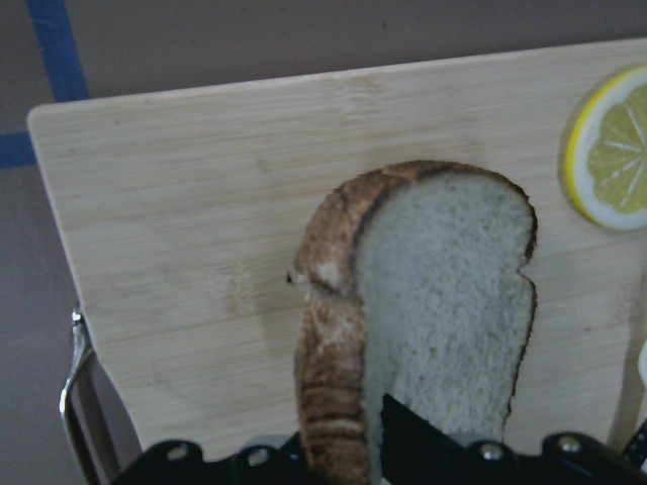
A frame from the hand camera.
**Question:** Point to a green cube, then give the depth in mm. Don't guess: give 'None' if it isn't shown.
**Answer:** None

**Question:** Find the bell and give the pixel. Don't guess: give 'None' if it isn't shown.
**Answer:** None

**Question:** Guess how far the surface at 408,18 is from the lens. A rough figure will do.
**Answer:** ~154 millimeters

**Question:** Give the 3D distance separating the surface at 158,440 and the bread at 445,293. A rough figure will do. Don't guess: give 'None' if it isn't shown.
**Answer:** ~112 millimeters

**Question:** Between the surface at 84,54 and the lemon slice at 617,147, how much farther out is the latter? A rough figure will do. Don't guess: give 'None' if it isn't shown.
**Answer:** ~27 millimeters

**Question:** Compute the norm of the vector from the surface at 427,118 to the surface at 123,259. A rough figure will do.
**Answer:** ~105 millimeters

